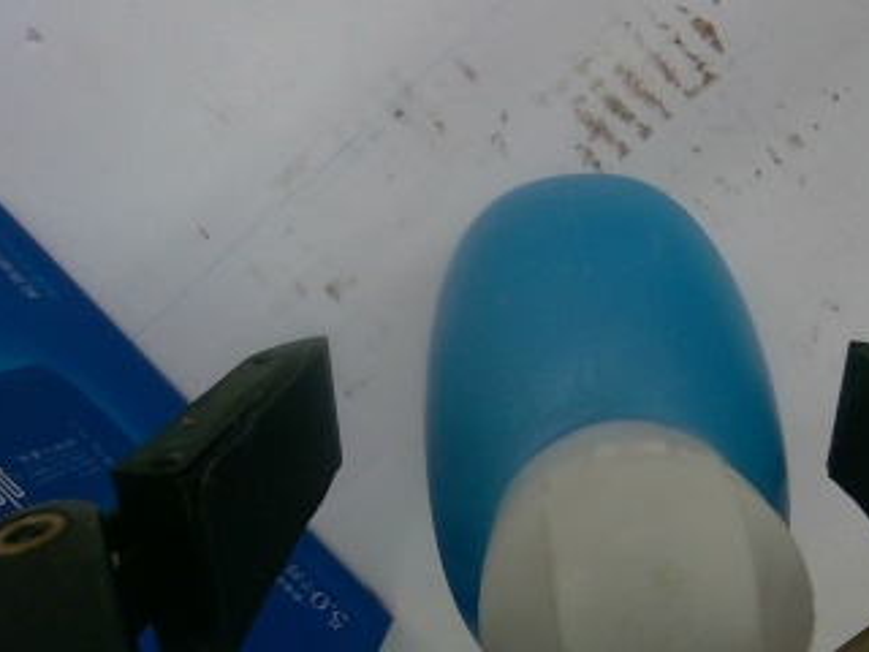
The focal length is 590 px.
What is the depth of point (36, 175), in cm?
23.9
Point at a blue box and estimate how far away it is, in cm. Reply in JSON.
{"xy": [61, 397], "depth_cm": 19.3}
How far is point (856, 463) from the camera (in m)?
0.092
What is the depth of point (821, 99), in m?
0.233
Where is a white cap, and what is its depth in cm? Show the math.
Location: (642, 563)
Edge pixels: (492, 536), (791, 536)
Span in pixels = 791 - 492 = 299 px
Physical span ≈ 2.5 cm
Distance from the camera = focal length · physical span / span in pixels = 590 · 2.5 / 299 = 4.9 cm
